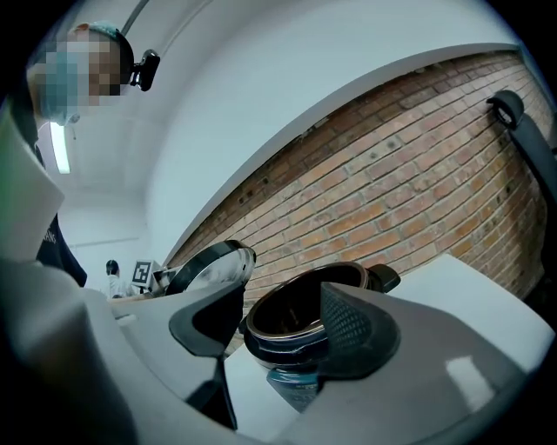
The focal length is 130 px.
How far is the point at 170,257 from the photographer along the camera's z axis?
1.294m

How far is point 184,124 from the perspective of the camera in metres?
0.831

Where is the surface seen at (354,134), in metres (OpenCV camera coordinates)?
(0.291, -0.332, 0.420)

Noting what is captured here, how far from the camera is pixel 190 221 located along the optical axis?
0.782 meters

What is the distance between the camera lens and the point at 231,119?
1.758ft

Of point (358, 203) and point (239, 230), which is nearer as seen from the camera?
point (358, 203)

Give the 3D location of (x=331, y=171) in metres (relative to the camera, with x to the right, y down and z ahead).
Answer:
(0.201, -0.188, 0.482)

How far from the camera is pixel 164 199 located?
108.8cm

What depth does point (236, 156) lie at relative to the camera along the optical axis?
0.530 metres

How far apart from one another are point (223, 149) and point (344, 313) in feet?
2.356

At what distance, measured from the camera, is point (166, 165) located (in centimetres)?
103.5

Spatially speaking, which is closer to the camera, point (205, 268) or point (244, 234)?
point (205, 268)

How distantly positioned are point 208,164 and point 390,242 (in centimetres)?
91.1

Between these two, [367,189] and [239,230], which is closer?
[367,189]

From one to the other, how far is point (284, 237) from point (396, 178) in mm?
513

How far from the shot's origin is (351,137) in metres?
0.428

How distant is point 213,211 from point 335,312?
95.1 centimetres

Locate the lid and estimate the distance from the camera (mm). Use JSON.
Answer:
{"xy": [209, 266], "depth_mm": 183}

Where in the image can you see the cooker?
[305,322]
